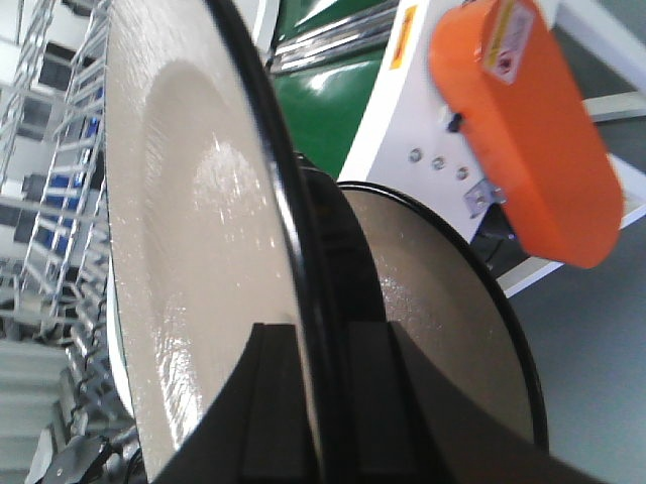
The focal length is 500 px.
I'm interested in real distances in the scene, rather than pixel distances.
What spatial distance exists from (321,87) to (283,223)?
0.907 metres

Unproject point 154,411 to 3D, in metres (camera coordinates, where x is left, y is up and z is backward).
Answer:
(0.077, -0.087, -0.231)

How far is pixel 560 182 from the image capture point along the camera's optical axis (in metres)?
0.609

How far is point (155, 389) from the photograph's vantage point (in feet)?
0.760

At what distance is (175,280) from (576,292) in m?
1.444

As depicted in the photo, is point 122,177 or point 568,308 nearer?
point 122,177

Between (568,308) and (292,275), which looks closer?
(292,275)

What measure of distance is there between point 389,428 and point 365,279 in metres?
0.047

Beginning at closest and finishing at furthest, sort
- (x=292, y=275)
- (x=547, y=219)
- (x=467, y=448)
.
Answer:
(x=467, y=448) < (x=292, y=275) < (x=547, y=219)

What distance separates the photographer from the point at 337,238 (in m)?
0.127

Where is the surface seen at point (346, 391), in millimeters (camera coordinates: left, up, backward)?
(-4, -29, -85)

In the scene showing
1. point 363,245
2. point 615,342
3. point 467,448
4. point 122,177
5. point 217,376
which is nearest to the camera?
point 467,448

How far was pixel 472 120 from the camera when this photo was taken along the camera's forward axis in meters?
0.587

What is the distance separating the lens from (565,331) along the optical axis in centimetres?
143.1

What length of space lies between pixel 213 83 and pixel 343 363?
0.316 ft

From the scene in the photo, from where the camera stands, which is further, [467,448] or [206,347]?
[206,347]

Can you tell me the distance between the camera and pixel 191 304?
211 millimetres

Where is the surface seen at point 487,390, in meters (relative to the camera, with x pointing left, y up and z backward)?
(-0.082, -0.082, -0.246)

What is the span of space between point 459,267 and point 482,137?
37.4 centimetres

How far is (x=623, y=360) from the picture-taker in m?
1.307

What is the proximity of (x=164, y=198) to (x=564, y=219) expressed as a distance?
55.2cm

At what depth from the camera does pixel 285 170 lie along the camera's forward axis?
0.316ft

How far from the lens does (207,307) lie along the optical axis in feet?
0.650
